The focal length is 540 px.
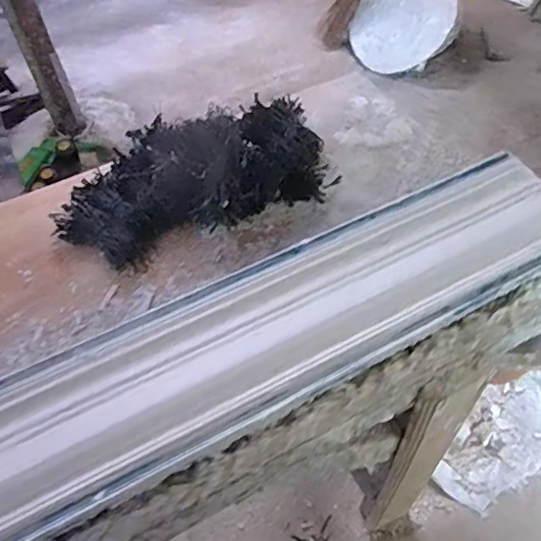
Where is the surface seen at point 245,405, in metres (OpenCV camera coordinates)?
(-0.029, 0.154, 0.617)

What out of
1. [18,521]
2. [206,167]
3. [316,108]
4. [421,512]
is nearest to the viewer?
[18,521]

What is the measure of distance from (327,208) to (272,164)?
0.389 feet

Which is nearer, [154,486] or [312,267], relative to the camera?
[154,486]

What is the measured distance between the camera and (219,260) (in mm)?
830

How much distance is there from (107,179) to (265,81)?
189.6 cm

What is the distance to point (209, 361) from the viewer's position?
648 mm

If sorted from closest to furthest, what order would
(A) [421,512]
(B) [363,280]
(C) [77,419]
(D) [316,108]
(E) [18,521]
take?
(E) [18,521] → (C) [77,419] → (B) [363,280] → (D) [316,108] → (A) [421,512]

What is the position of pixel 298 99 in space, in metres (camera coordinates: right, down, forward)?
(0.052, -0.318, 1.006)

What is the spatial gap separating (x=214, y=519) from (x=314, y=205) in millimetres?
884

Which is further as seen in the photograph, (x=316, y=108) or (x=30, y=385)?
(x=316, y=108)

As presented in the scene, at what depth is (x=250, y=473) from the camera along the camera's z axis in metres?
0.634

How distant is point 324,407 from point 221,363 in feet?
0.442

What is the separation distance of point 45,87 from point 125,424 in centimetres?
182.2

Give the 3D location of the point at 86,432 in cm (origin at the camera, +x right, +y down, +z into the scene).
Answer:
(-20.4, 17.9, 60.0)

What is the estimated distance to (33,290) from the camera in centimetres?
80.7

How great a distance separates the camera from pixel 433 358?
2.280 feet

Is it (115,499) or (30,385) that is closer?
(115,499)

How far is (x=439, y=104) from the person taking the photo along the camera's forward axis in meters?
2.374

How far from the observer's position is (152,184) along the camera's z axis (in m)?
0.852

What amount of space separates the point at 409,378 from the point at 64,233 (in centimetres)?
55.9

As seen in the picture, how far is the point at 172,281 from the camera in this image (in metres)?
0.806

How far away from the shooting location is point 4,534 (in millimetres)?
542
